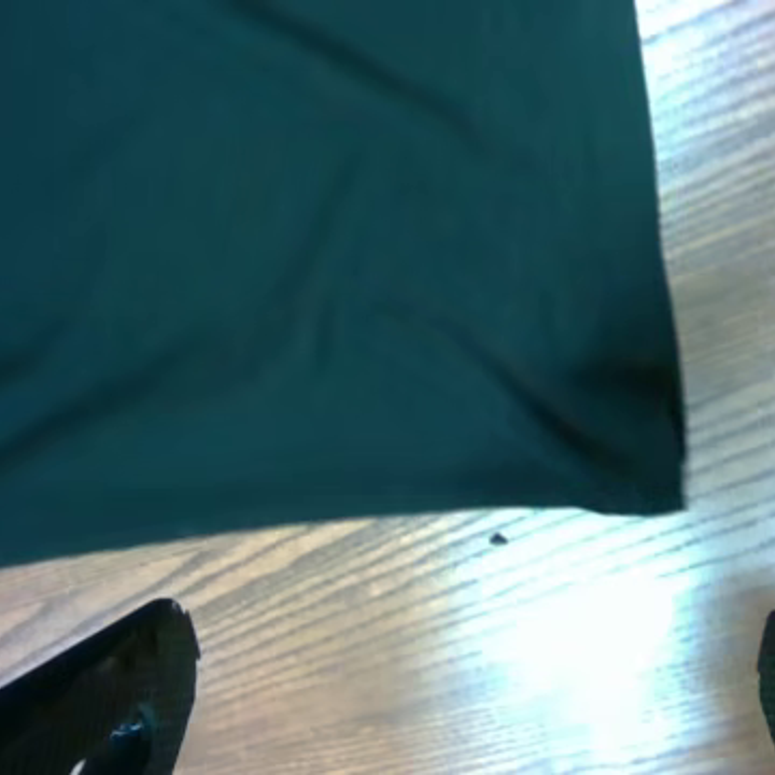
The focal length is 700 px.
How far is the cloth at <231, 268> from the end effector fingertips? 246 mm away.
